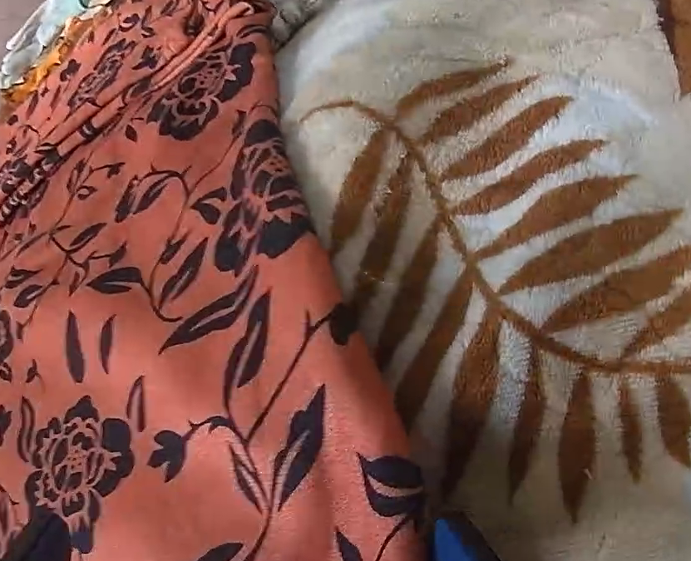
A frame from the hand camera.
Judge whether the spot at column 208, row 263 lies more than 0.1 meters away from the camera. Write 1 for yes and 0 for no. 1
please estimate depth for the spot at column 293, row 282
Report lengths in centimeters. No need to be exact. It's about 15 centimeters away.
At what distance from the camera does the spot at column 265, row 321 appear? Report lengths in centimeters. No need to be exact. Somewhere near 15 centimeters.
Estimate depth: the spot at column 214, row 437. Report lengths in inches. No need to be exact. Somewhere near 6 inches.
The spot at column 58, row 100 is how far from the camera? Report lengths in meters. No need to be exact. Estimated at 0.37 meters.
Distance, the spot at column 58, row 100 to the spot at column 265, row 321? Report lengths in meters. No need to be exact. Roughly 0.35 meters in a straight line.
